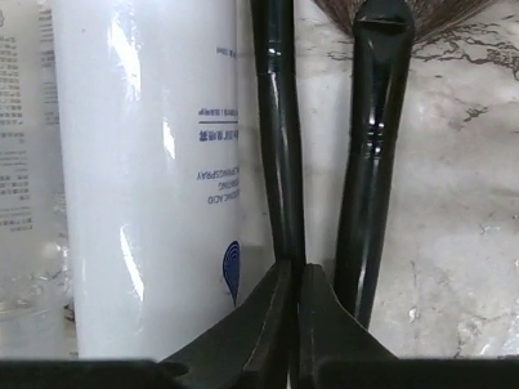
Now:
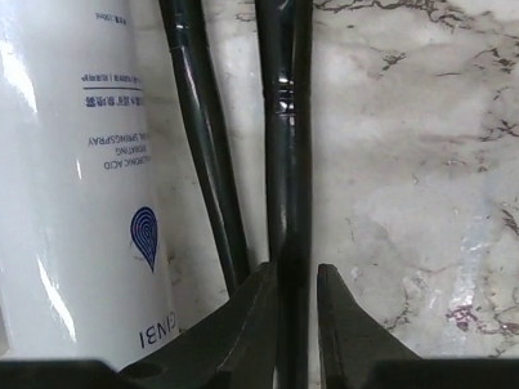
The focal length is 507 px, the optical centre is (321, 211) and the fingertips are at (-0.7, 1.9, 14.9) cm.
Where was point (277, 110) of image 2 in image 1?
[364, 151]
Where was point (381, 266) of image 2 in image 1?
[439, 310]
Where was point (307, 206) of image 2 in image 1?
[379, 248]
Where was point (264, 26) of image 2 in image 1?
[361, 67]
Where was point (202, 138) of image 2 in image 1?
[280, 170]
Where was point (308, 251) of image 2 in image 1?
[373, 291]
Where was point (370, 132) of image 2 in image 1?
[444, 180]
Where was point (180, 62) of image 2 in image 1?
[268, 92]
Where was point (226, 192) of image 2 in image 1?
[296, 225]
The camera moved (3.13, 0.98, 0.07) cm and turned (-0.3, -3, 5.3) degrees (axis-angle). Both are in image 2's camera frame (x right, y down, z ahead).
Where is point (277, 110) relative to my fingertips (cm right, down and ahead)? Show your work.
In image 1: (364, 151)
Lens distortion: small
Without the rotation = (364, 151) rotated by (0.3, 3, -5.3) degrees = (385, 143)
Disparity in x = 385 - 277 = 108 px
Pixels from centre = 385 - 321 = 64 px
Depth = (focal length × move right - pixels from centre × move ahead) / disparity = (507 × 3.13 - 64 × 0.07) / 108 = (1586.91 - 4.48) / 108 = 1582.43 / 108 = 14.7 cm
Right of the camera = (x - centre x) × depth / focal length = (277 - 321) × 14.7 / 507 = -1.3 cm
Down from the camera = (y - centre y) × depth / focal length = (110 - 211) × 14.7 / 507 = -2.9 cm
From the fingertips = (right, down, depth) - fingertips = (-1.3, -2.9, 14.7) - (-0.7, 1.9, 14.9) = (-0.6, -4.8, -0.2) cm
If I closed now, would that point be between the fingertips? no
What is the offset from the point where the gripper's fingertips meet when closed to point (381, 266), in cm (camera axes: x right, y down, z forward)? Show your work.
In image 1: (439, 310)
Lens distortion: small
Without the rotation = (439, 310) rotated by (0.3, 3, -5.3) degrees = (476, 296)
Disparity in x = 476 - 381 = 95 px
Pixels from centre = 476 - 321 = 155 px
Depth = (focal length × move right - pixels from centre × move ahead) / disparity = (507 × 3.13 - 155 × 0.07) / 95 = (1586.91 - 10.85) / 95 = 1576.06 / 95 = 16.6 cm
Right of the camera = (x - centre x) × depth / focal length = (381 - 321) × 16.6 / 507 = 2.0 cm
Down from the camera = (y - centre y) × depth / focal length = (266 - 211) × 16.6 / 507 = 1.8 cm
From the fingertips = (right, down, depth) - fingertips = (2.0, 1.8, 16.6) - (-0.7, 1.9, 14.9) = (2.7, -0.1, 1.7) cm
If I closed now, would that point be between the fingertips? maybe
